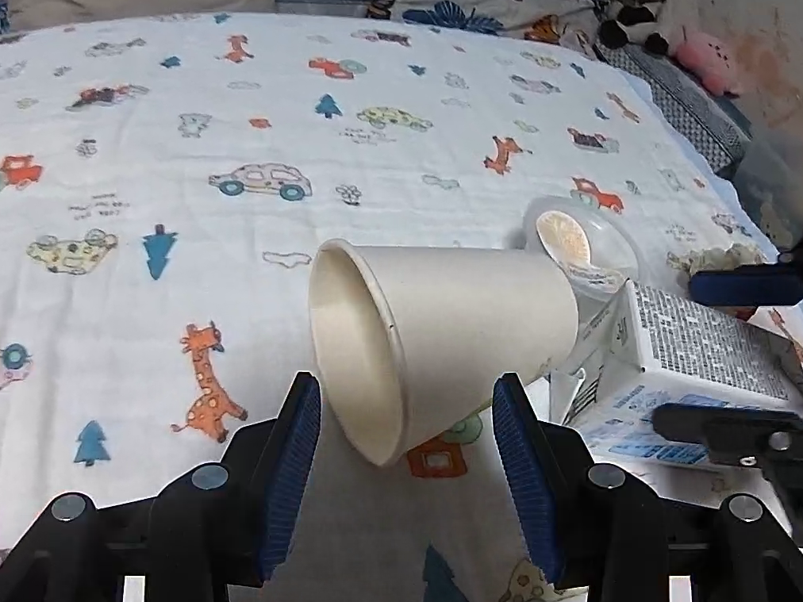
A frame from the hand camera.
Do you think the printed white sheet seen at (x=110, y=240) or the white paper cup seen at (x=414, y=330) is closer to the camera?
white paper cup
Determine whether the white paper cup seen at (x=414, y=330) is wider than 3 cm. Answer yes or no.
yes
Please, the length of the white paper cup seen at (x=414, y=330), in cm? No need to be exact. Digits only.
9
